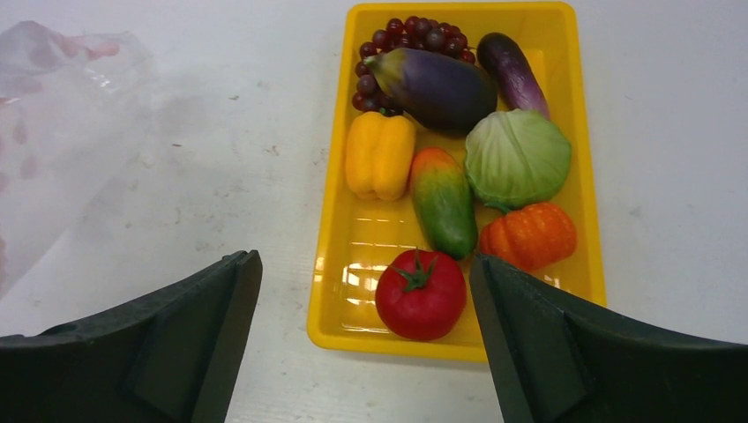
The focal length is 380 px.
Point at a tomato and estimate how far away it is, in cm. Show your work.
Pixel: (421, 293)
Opposite edges: (375, 289), (465, 301)
Size in pixels = √((465 - 375)² + (301 - 289)²) = 91 px
Real size ≈ 7.7 cm
Depth = focal length × real size / size in pixels = 380 × 7.7 / 91 = 32.2 cm
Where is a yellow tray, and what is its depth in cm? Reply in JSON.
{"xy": [329, 221], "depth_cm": 35.3}
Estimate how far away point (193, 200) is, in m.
0.44
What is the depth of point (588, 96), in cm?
43.6
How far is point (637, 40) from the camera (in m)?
0.45
